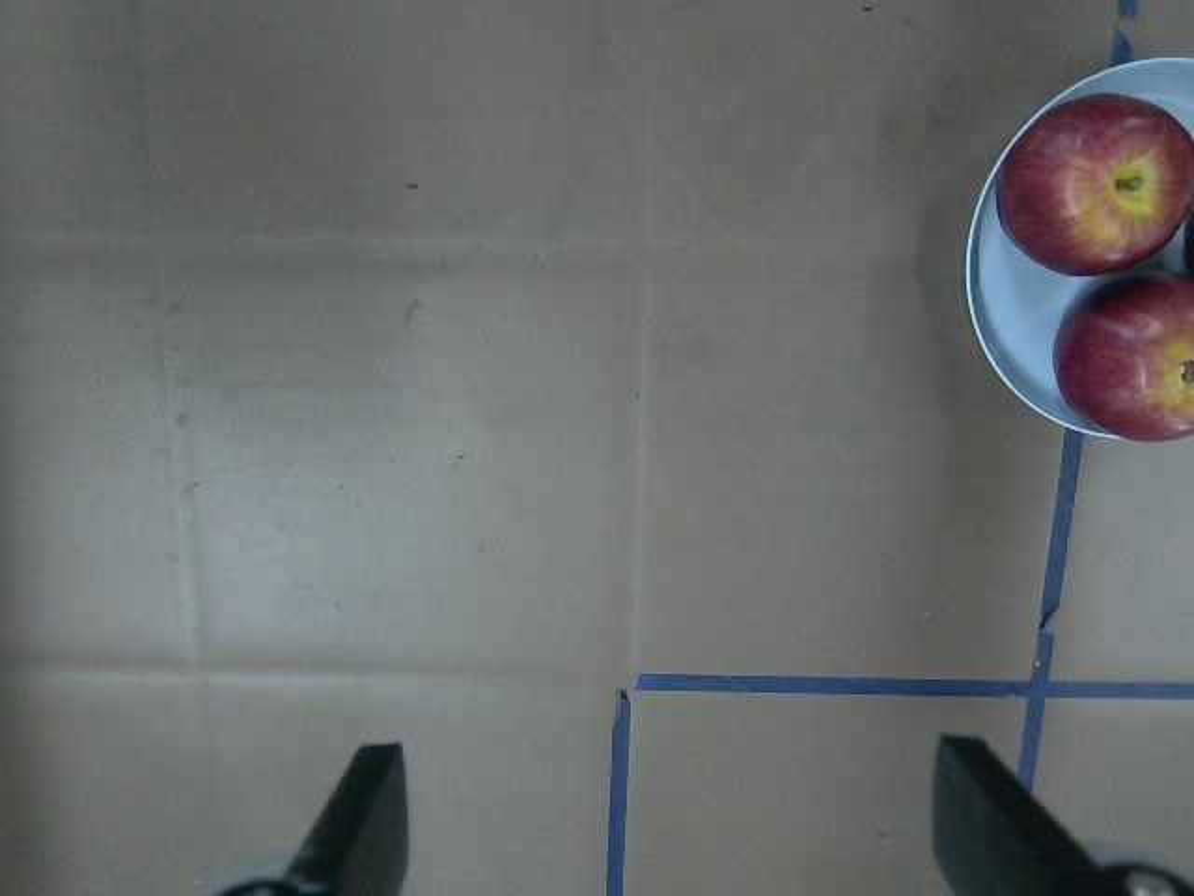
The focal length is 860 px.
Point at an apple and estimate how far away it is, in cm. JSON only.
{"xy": [1096, 182], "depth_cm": 36.7}
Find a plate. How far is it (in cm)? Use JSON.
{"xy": [1021, 299], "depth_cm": 43.8}
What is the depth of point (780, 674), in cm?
48.9
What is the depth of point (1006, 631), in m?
0.485
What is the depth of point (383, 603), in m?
0.481
